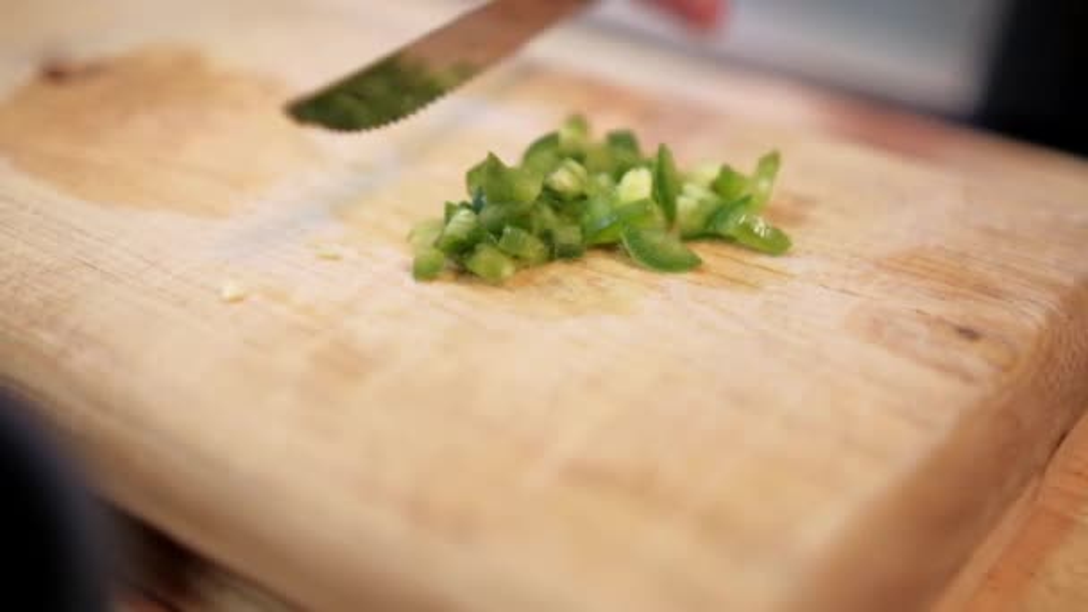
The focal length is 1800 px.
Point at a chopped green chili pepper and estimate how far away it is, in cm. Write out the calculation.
Pixel: (595, 206)
Opposite edges: (408, 235), (770, 192)
Size in pixels = √((770 - 408)² + (235 - 192)²) = 365 px
True size ≈ 9.0 cm
Distance from the camera = focal length · true size / size in pixels = 1800 · 9.0 / 365 = 44.4 cm
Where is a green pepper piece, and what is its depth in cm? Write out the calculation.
Pixel: (659, 249)
Opposite edges: (621, 235), (698, 263)
Size in pixels = √((698 - 621)² + (263 - 235)²) = 82 px
True size ≈ 2.0 cm
Distance from the camera = focal length · true size / size in pixels = 1800 · 2.0 / 82 = 43.9 cm
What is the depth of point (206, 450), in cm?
38.3
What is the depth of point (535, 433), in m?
0.380
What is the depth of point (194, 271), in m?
0.431
